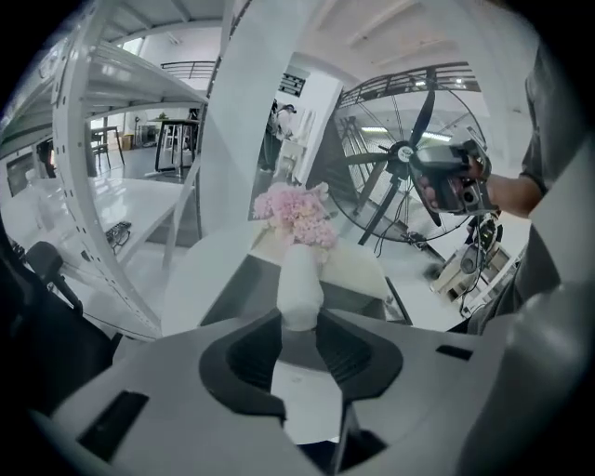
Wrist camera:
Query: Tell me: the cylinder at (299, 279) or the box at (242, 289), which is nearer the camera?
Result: the cylinder
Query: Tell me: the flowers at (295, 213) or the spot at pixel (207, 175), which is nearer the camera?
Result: the flowers at (295, 213)
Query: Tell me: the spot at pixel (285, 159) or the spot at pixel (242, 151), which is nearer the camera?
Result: the spot at pixel (242, 151)
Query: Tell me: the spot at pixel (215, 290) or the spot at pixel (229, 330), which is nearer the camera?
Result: the spot at pixel (229, 330)
